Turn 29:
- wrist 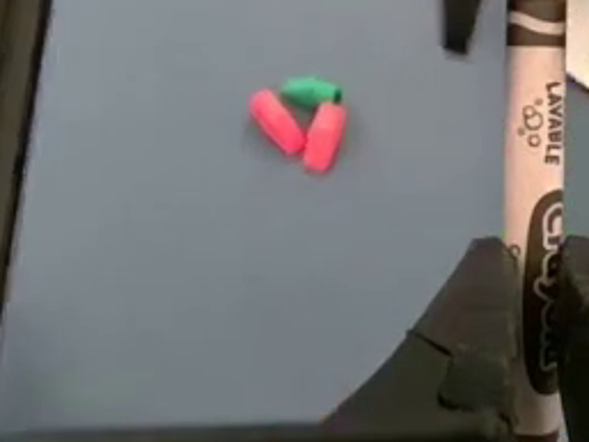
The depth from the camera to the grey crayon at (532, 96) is 9.4 cm.
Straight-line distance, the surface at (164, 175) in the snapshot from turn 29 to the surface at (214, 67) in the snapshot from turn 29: 5.3 cm.
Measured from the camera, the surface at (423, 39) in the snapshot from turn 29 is 31.8 cm away.
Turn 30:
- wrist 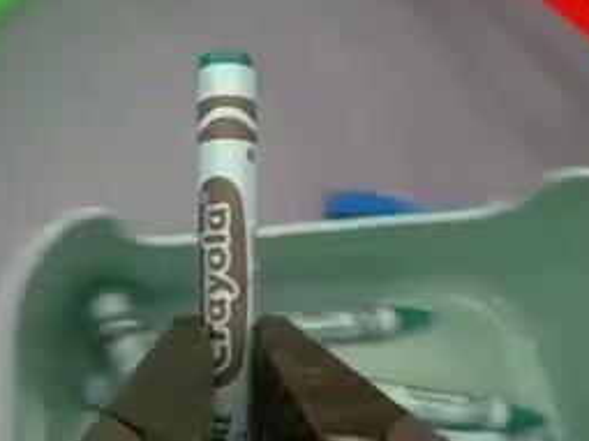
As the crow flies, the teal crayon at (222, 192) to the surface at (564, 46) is 21.7 cm.
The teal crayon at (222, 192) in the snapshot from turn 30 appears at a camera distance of 9.9 cm.
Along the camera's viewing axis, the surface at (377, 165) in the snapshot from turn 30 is 24.4 cm out.
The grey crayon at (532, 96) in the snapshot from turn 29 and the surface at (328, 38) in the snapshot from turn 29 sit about 23.1 cm from each other.
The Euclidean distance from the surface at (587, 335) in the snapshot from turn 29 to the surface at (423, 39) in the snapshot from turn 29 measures 25.9 cm.
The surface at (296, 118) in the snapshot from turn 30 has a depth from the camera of 24.4 cm.
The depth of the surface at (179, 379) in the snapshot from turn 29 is 24.5 cm.
